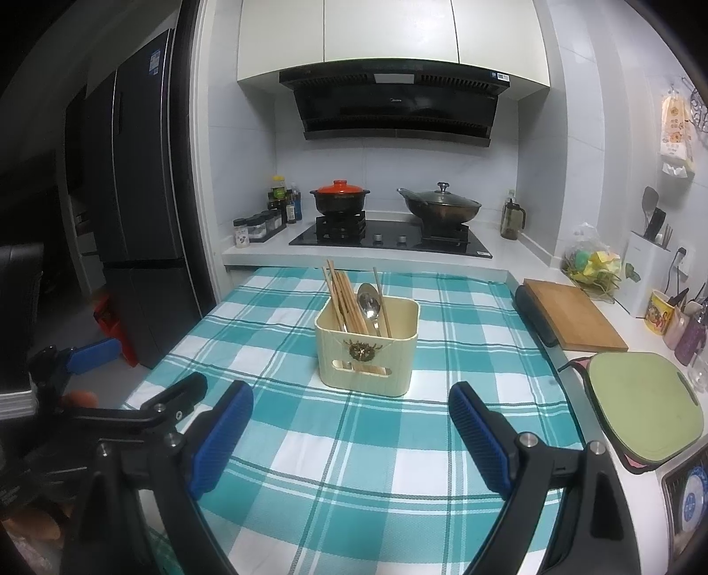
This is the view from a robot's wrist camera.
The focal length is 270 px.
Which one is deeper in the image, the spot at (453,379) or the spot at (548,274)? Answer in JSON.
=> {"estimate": "spot at (548,274)"}
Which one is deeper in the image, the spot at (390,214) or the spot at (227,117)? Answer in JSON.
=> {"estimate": "spot at (390,214)"}
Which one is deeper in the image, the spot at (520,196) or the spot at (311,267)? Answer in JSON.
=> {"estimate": "spot at (520,196)"}
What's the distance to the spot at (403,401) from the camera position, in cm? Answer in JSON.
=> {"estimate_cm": 43.0}
